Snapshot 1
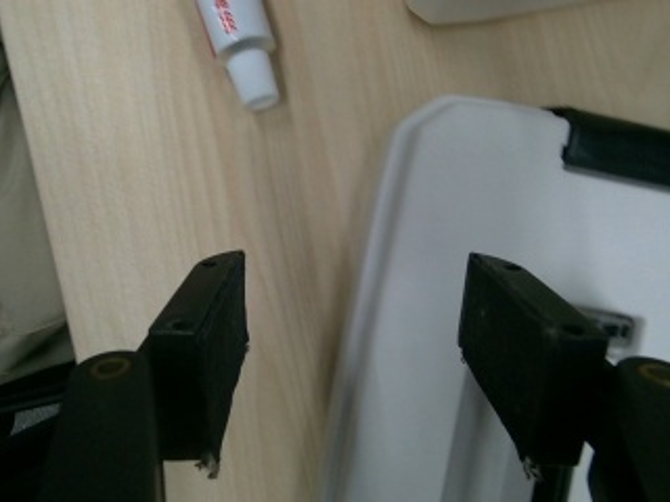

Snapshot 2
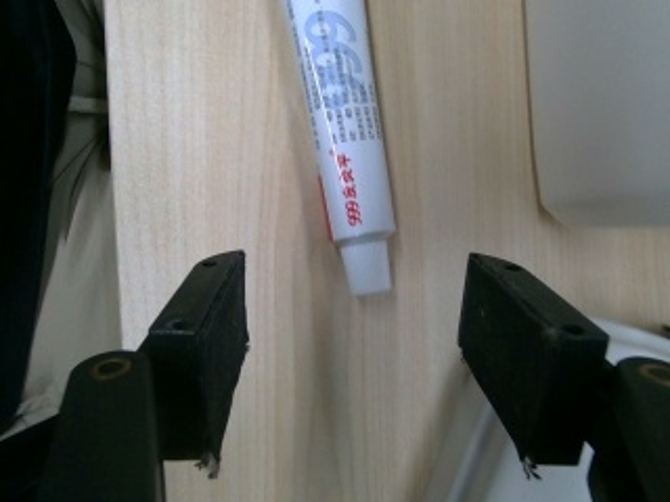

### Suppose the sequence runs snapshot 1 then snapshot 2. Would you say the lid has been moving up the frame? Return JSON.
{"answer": "no"}

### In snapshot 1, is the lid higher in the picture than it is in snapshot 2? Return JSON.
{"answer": "yes"}

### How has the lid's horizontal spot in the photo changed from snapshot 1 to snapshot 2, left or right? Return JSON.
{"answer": "right"}

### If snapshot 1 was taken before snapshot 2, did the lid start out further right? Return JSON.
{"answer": "no"}

